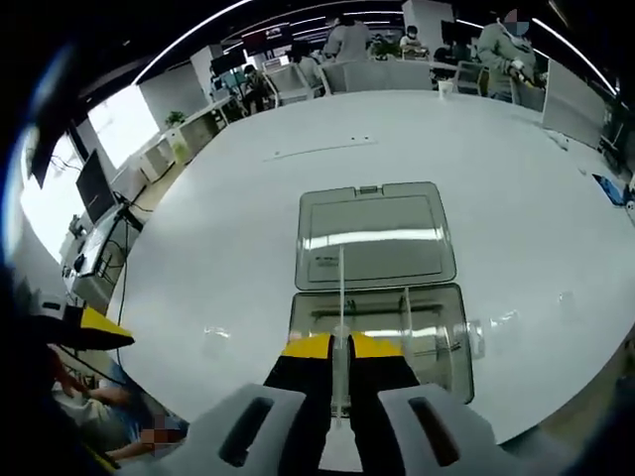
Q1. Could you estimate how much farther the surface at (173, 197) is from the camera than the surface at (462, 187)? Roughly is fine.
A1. 23cm

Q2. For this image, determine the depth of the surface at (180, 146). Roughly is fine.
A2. 272cm

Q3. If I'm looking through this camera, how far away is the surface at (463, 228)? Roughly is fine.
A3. 26cm

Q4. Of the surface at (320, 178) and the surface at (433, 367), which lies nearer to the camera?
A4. the surface at (433, 367)

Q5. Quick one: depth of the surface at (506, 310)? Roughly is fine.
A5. 18cm

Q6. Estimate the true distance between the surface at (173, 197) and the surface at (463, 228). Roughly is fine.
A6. 79cm

